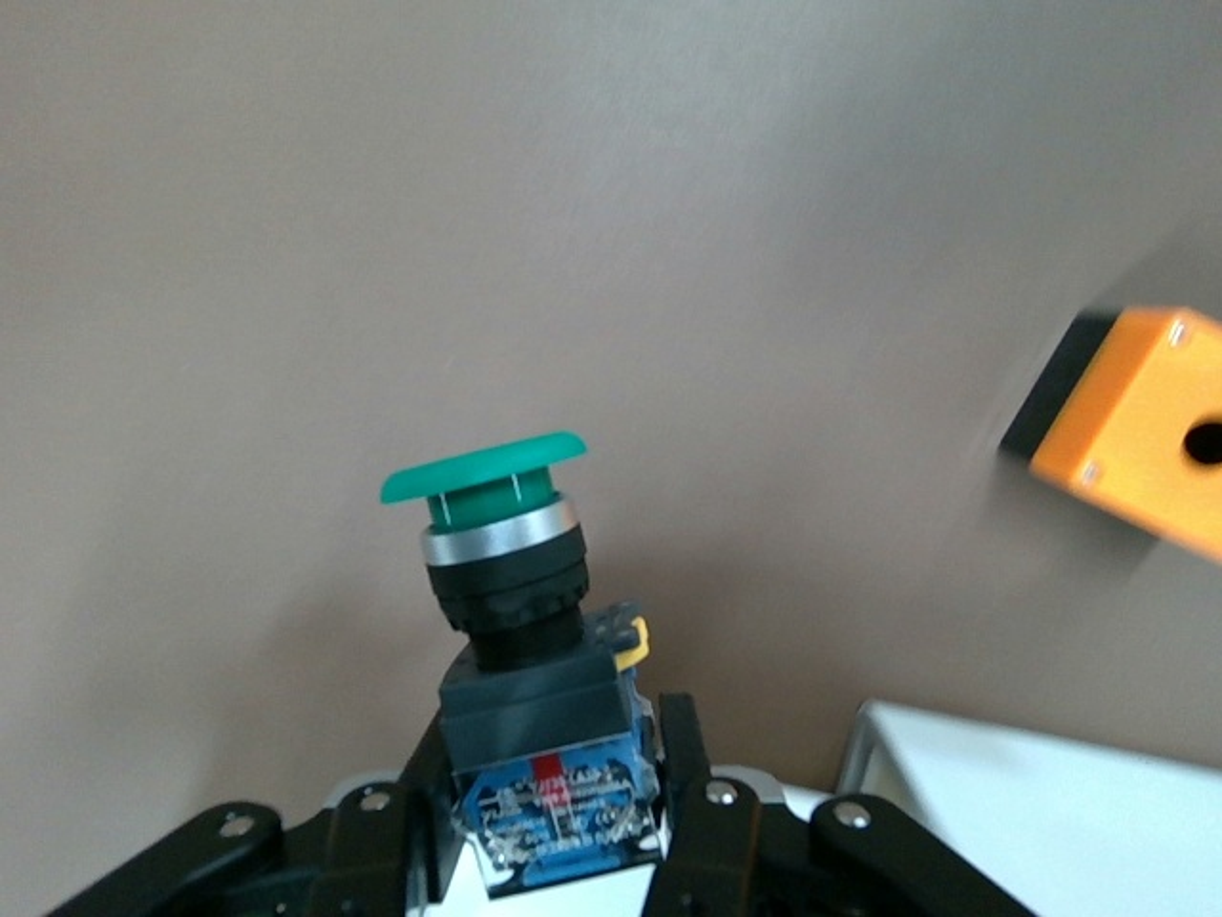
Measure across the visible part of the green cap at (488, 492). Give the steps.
Real size ≈ 1.3 cm
Opposite edges: (478, 450), (495, 521)
Size in the image = sqrt((495 - 478)^2 + (521 - 450)^2) = 73 px
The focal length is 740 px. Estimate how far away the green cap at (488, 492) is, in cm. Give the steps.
Depth = focal length * real size / size in the image = 740 * 1.3 / 73 = 13.2 cm
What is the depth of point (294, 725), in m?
0.379
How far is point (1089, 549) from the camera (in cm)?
33.6
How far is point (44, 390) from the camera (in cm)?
35.2
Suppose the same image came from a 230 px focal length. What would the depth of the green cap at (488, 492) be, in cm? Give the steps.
Depth = focal length * real size / size in the image = 230 * 1.3 / 73 = 4.1 cm
